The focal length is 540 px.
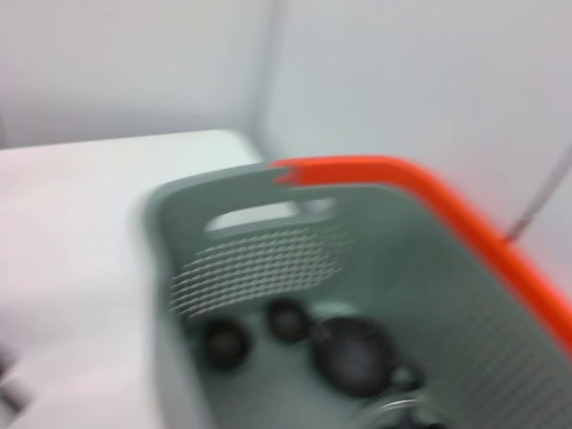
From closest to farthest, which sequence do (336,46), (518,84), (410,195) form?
(518,84) < (410,195) < (336,46)

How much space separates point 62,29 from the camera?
2.028ft

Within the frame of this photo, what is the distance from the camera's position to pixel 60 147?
2.160 feet

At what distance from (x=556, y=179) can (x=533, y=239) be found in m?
0.05

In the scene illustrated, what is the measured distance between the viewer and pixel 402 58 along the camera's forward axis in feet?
1.62

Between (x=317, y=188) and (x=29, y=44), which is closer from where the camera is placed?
(x=317, y=188)

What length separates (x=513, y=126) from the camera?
399mm

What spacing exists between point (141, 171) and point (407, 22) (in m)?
0.36

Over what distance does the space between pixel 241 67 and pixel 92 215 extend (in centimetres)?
29.2

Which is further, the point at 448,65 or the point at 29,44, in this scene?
the point at 29,44

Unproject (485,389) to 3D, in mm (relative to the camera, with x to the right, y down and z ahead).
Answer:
(159, 142, 448)

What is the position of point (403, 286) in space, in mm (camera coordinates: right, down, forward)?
(104, 65, 501)

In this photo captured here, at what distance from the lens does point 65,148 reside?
658mm

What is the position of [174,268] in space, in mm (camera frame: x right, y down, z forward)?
(-93, 42, 435)

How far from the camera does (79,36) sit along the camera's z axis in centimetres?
63.1

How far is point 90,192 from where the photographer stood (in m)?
0.62

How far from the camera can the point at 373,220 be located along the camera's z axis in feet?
1.60

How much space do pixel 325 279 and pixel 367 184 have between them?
0.12 m

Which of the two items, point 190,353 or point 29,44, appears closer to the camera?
point 190,353

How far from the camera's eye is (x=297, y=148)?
0.69 metres

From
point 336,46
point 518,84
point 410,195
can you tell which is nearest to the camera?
point 518,84

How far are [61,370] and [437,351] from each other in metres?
0.33

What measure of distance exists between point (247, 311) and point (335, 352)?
0.328 ft
